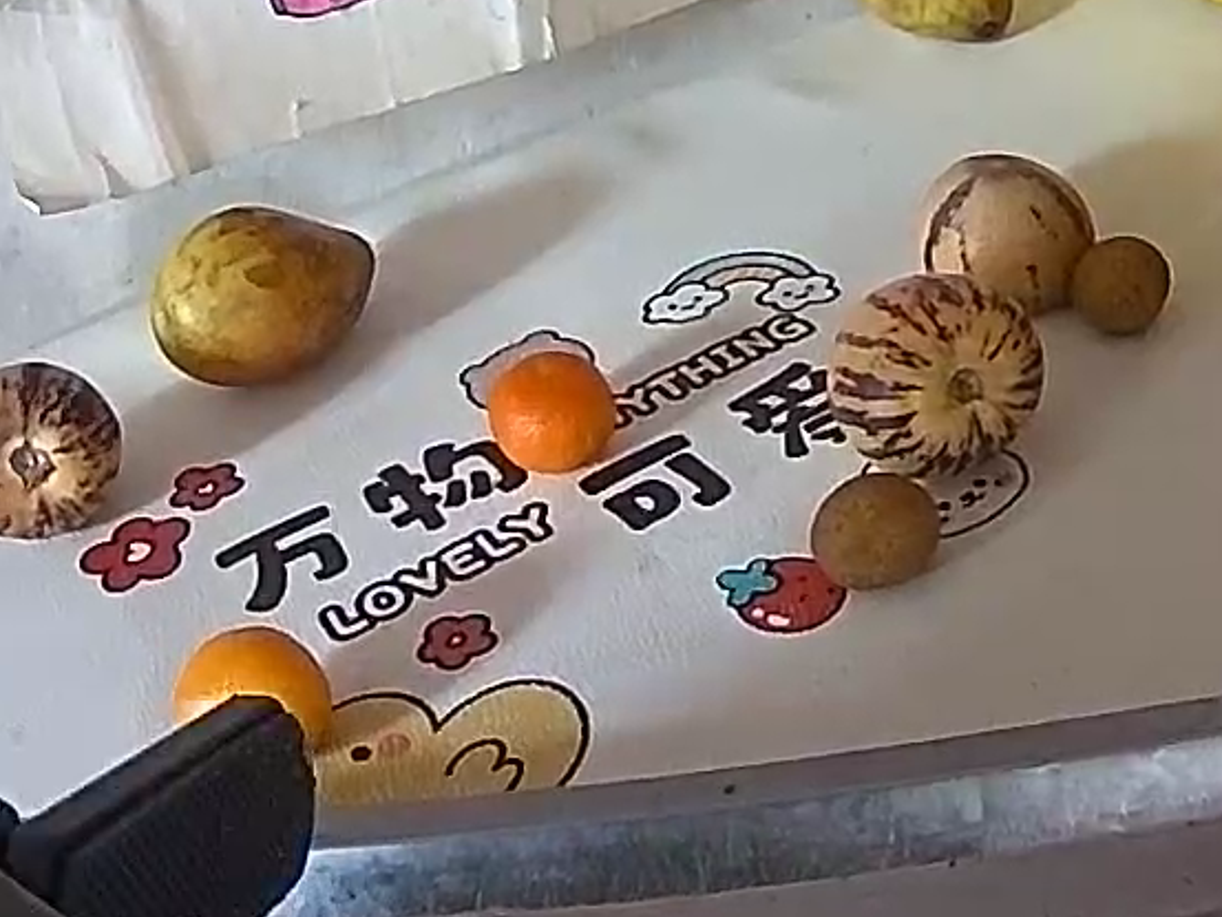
(1) Give me the range from the camera to the small brown round fruit @ (34, 443). Answer in centimetres. Return JSON.
Solution: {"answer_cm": 41.2}
(2) Range to the striped melon @ (931, 372)? Answer in centimetres. Return JSON.
Solution: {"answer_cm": 39.8}
(3) Can I get the width of the striped melon @ (931, 372)? Answer in centimetres. Return JSON.
Solution: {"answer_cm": 5.2}
